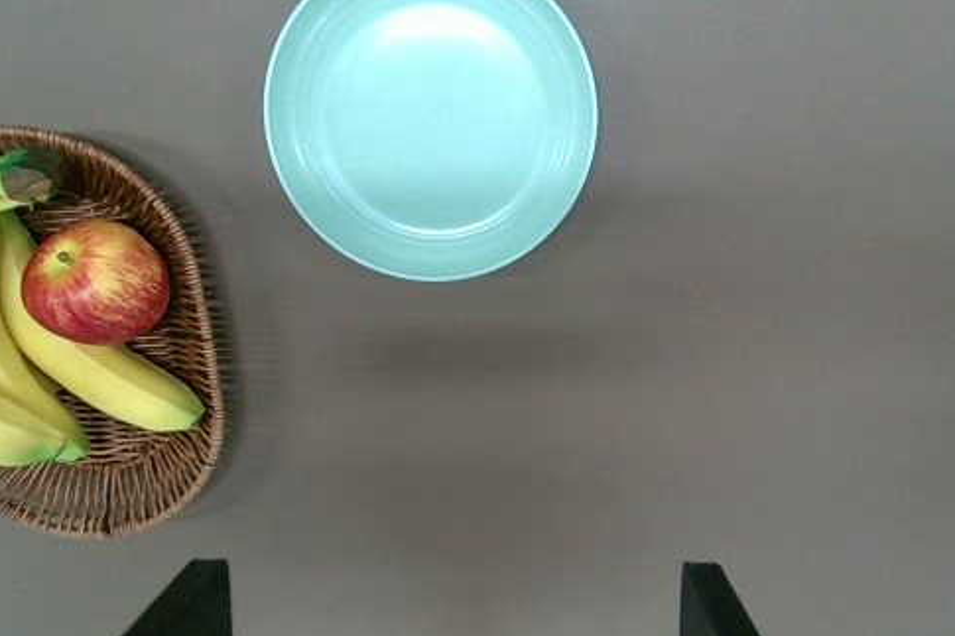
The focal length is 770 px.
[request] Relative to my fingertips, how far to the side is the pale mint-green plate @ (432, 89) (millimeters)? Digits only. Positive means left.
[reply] 36
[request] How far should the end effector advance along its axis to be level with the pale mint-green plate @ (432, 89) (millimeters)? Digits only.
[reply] 319
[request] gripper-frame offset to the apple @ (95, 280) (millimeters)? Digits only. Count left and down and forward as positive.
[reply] 227, -44, 277
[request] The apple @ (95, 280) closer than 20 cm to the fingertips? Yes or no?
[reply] No.
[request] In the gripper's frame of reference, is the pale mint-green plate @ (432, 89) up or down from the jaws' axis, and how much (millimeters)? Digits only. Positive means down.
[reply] -158
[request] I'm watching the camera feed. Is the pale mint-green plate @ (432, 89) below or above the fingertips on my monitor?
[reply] Above.
